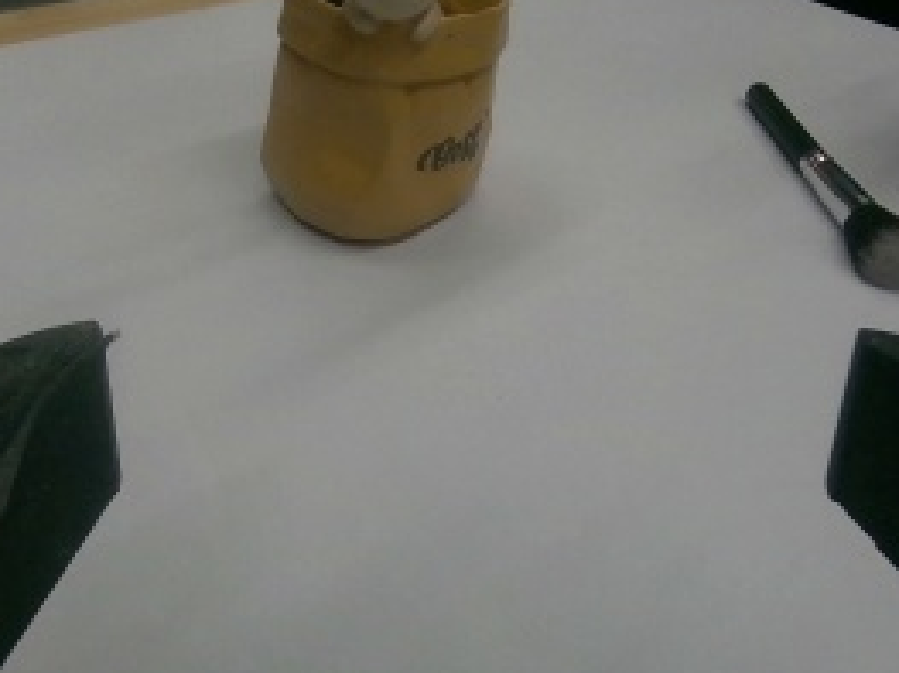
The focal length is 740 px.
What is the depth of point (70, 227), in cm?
25.5
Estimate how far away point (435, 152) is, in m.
0.246
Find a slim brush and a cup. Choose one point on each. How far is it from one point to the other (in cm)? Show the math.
Slim brush: at (887, 244), depth ~ 26.6 cm
Cup: at (377, 117), depth ~ 23.0 cm
Offset across the image ~ 18.6 cm
Depth offset = 26.6 - 23.0 = 3.6 cm
Straight-line distance = sqrt(offset across the image**2 + depth offset**2) = sqrt(18.6**2 + 3.6**2) = 18.9 cm
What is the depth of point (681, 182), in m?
0.318
